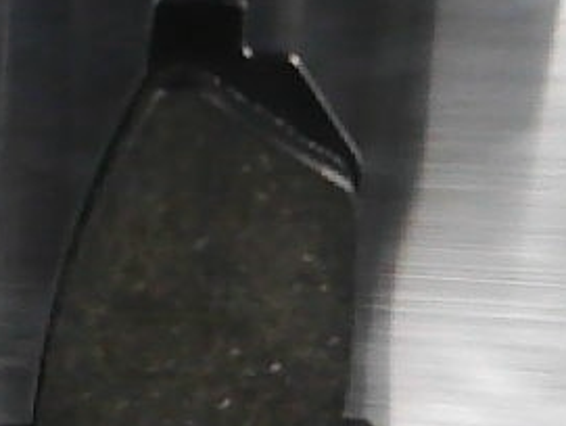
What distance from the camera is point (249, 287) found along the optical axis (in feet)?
0.36

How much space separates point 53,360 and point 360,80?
71 mm

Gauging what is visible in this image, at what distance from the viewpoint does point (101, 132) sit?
0.528 feet

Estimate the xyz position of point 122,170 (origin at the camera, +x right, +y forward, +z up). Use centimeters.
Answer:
(-1.7, 10.9, 0.5)

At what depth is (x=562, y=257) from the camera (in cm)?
16.6

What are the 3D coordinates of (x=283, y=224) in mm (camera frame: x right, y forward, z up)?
(0, 111, -1)

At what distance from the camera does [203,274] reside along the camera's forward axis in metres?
0.11

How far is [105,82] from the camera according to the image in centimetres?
15.9

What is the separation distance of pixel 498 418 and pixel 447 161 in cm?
4.3

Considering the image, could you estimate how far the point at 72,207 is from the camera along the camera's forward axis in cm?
16.3

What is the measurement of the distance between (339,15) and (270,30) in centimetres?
1.0

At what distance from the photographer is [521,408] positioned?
0.17m

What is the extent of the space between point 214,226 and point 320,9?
2.28 inches

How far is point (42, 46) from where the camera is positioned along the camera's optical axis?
15.6 centimetres

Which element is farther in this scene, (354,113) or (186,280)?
(354,113)

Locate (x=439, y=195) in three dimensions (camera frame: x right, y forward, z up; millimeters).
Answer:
(24, 163, 3)

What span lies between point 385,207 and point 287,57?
0.03 metres

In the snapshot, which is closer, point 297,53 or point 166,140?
point 166,140

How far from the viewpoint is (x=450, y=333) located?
167 millimetres

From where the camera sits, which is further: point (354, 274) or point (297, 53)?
point (297, 53)
